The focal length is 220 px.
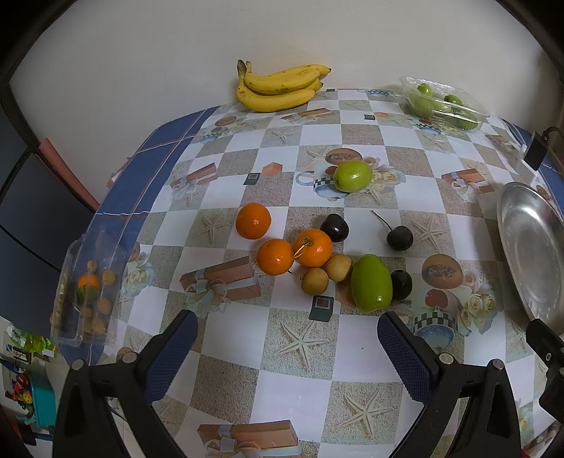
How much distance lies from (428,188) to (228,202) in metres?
0.266

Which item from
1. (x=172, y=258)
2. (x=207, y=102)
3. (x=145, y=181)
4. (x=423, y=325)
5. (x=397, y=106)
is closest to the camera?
(x=423, y=325)

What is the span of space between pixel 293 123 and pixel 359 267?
11.61 inches

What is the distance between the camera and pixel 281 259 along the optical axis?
0.638ft

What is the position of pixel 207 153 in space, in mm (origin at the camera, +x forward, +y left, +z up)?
(354, 144, 176)

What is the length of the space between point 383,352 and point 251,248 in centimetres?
17.2

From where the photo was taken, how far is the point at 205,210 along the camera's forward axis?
284 millimetres

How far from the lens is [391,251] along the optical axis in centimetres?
20.3

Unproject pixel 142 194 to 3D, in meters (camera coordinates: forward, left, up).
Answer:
(0.352, 0.284, 0.107)

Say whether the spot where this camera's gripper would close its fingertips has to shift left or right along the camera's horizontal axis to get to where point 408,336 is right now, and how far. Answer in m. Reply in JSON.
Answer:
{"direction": "right", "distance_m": 0.053}

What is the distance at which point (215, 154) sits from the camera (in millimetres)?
345

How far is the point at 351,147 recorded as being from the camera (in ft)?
0.934

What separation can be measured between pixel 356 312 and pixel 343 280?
3.3cm

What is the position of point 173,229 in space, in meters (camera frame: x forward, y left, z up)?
(0.281, 0.161, 0.026)

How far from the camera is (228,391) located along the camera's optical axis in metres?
0.168

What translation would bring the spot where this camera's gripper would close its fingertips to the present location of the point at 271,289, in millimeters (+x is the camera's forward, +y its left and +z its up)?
(80, 14, -6)

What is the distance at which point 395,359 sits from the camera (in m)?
0.081

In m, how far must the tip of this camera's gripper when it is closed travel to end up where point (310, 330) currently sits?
0.070

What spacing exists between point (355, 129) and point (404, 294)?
0.273 m

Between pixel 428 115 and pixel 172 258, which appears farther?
pixel 428 115

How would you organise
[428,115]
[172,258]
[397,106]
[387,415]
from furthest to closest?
[397,106] → [428,115] → [172,258] → [387,415]

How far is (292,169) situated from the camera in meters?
0.285

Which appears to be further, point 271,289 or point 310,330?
point 271,289

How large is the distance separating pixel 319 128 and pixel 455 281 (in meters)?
0.302

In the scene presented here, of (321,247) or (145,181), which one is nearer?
(321,247)

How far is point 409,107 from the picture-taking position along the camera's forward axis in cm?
32.4

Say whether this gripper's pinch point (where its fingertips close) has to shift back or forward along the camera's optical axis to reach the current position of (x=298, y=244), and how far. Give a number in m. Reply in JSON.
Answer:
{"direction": "forward", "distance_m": 0.067}
